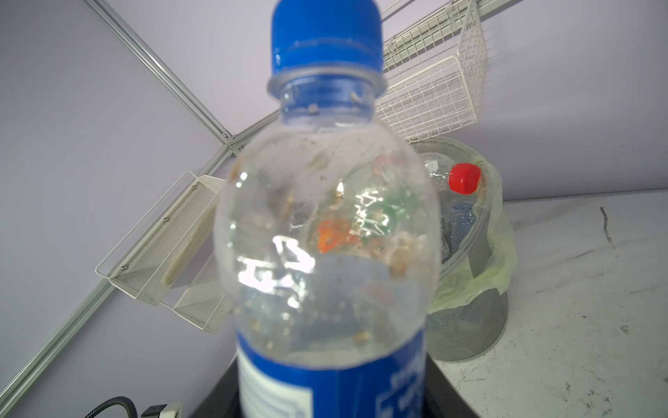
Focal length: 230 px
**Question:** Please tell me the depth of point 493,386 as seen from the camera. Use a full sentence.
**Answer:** The distance between the camera and point 493,386 comes out to 14.1 inches.

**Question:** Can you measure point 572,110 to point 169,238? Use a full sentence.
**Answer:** The segment joining point 572,110 and point 169,238 has a length of 35.8 inches.

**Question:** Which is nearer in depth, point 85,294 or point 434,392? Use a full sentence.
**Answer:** The nearer to the camera, of point 85,294 and point 434,392, is point 434,392.

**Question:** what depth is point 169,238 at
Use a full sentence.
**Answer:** The camera sees point 169,238 at a depth of 25.8 inches.

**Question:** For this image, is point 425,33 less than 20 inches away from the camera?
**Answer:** yes

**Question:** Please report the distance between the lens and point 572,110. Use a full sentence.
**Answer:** The estimated depth of point 572,110 from the camera is 14.6 inches.

